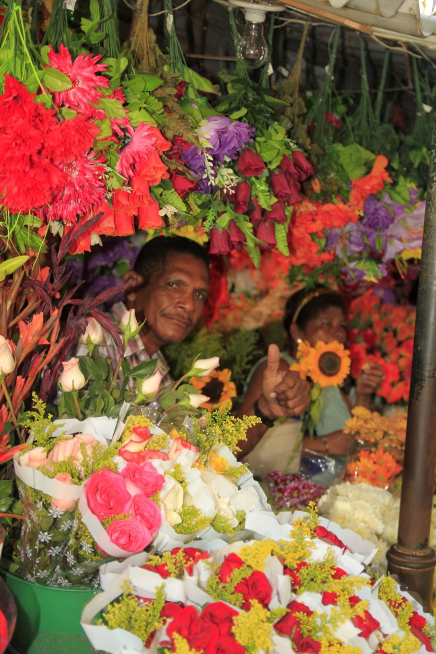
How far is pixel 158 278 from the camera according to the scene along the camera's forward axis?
90.4 inches

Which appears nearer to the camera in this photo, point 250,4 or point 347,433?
point 250,4

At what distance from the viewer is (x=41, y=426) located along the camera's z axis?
4.02ft

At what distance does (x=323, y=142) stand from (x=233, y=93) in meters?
0.57

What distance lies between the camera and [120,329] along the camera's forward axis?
1435mm

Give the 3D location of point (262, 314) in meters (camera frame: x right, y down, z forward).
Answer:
(0.21, -0.06, 3.26)

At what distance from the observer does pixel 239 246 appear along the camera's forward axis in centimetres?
179

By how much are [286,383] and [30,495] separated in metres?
1.19

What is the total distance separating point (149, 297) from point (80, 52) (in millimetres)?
1021

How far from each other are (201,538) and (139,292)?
1249 millimetres

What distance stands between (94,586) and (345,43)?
256 centimetres

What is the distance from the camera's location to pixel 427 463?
5.30 ft

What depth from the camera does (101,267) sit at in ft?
8.36

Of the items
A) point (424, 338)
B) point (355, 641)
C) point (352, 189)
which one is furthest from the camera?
point (352, 189)

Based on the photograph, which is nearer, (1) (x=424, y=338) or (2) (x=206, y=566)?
(2) (x=206, y=566)

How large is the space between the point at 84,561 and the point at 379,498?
1.21m

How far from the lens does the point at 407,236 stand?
7.56 feet

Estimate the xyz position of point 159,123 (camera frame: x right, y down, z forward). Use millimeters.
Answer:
(-119, -412, 1422)

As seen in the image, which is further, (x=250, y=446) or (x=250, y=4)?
(x=250, y=446)

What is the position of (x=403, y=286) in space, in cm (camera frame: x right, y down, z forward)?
(98, -21, 371)

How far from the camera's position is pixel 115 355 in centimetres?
217

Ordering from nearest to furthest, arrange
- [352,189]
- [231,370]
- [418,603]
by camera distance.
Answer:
[418,603], [352,189], [231,370]

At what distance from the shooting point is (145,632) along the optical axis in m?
1.01
